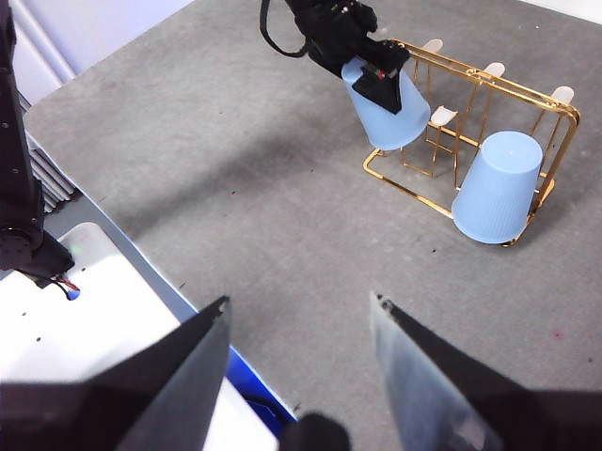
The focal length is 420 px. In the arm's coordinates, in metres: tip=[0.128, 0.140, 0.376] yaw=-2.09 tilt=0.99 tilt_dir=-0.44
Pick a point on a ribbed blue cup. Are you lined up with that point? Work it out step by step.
Ribbed blue cup: at (490, 209)
Spot straight below the gripper: below the image
Error right in the image ≈ 0.162 m
Error up in the image ≈ 0.224 m
Image right, in the arm's axes = (cos(yaw), sin(yaw)) = (cos(-2.09), sin(-2.09)) = (-0.496, -0.868)
Image up, in the arm's axes = (-sin(yaw), cos(yaw)) = (0.868, -0.496)
Move = error right × image right + error up × image up = 0.162 × (-0.496, -0.868) + 0.224 × (0.868, -0.496) = (0.114, -0.252) m
Target = tip + move = (0.128, 0.140) + (0.114, -0.252) = (0.242, -0.112) m
Distance to move = √(0.114² + (-0.252)²) = 0.277 m
Lined up (within 0.02 m)? 0.277 ≥ 0.02, so no
